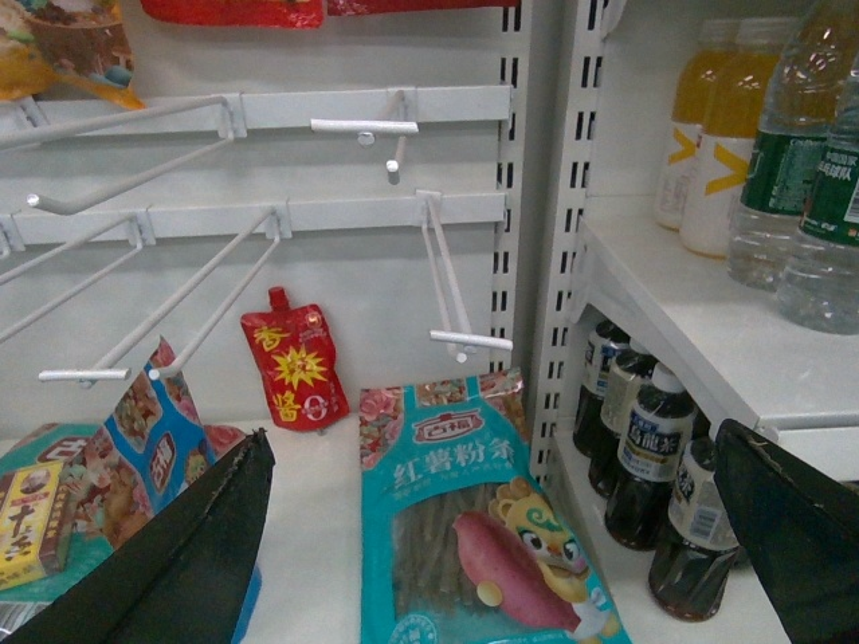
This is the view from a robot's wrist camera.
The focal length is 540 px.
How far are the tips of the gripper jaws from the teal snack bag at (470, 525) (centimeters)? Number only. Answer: 39.0
